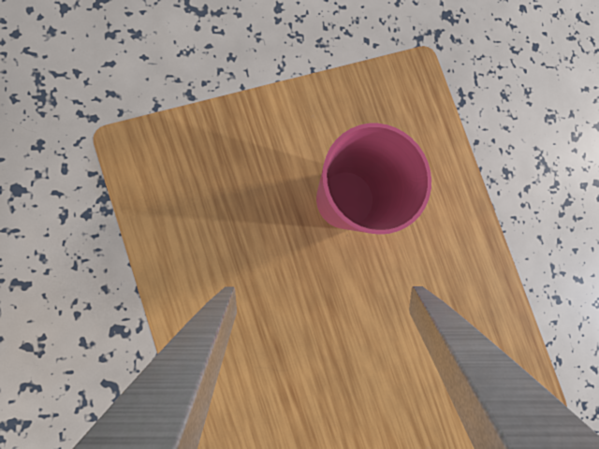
The range from the camera to the spot at (274, 90) is 34 centimetres.
A string stretched from the spot at (462, 147) to the spot at (311, 299) would measure 22 centimetres.
The direct distance between the cup near (373, 181) and the spot at (291, 260) works out to 11 centimetres.
The camera depth at the cup near (373, 181) is 33 centimetres.
